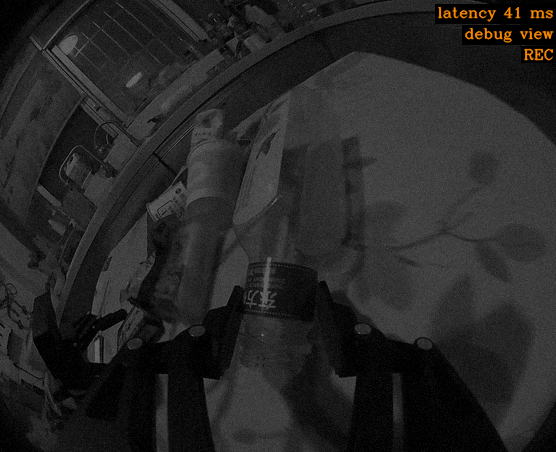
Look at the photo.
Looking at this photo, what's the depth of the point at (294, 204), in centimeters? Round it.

Approx. 11 cm

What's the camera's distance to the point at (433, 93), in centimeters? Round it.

Approx. 15 cm

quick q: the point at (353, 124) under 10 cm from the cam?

No

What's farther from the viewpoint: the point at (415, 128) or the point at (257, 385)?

The point at (415, 128)

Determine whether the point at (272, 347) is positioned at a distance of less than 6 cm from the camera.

No

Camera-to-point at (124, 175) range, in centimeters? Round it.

Approx. 55 cm

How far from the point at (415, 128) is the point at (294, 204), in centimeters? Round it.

Approx. 15 cm

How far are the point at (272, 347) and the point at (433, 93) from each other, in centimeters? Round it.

Approx. 28 cm

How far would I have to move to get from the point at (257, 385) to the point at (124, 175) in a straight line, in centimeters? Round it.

Approx. 73 cm

